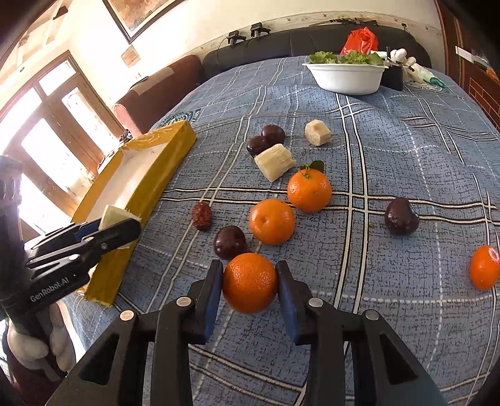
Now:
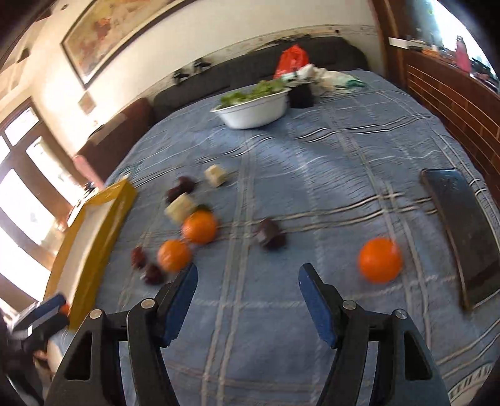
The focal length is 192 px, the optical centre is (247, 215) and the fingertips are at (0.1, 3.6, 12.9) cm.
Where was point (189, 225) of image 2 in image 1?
[299, 184]
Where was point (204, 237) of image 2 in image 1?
[319, 203]
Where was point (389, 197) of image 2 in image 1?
[487, 207]
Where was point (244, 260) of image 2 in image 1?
[366, 242]
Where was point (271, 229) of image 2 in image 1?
[406, 210]
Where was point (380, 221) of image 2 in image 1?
[482, 228]
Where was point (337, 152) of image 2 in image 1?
[441, 146]
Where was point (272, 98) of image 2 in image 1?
[373, 69]
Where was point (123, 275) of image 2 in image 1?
[174, 236]
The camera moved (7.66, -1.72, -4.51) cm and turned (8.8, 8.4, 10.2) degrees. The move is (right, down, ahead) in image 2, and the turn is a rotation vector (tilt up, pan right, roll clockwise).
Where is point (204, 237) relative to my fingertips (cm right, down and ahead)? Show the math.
Match in image 1: (319, 203)
Lens distortion: small
Without the rotation = (319, 203) rotated by (-8.8, -8.4, -10.2) degrees = (288, 223)
Shift in x = 288 - 204 = 84 px
Pixels from centre = 288 - 247 = 41 px
Depth = (focal length * move right - pixels from centre * move ahead) / shift = (192 * 7.66 - 41 * (-4.51)) / 84 = (1470.72 - (-184.91)) / 84 = 1655.63 / 84 = 19.7 cm
Right of the camera = (x - centre x) * depth / focal length = (204 - 247) * 19.7 / 192 = -4.4 cm
Down from the camera = (y - centre y) * depth / focal length = (237 - 215) * 19.7 / 192 = 2.3 cm
From the fingertips = (right, down, depth) - fingertips = (-4.4, 2.3, 19.7) - (0.1, 3.6, 12.9) = (-4.5, -1.3, 6.8) cm
Between the fingers? no
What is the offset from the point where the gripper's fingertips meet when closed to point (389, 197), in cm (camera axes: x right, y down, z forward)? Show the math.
Match in image 1: (487, 207)
Lens distortion: too large to triangulate
Depth ~ 14.3 cm
Right of the camera ~ 13.3 cm
Down from the camera ~ -1.7 cm
From the fingertips = (right, down, depth) - fingertips = (13.3, -1.7, 14.3) - (0.1, 3.6, 12.9) = (13.2, -5.3, 1.4) cm
Between the fingers? no
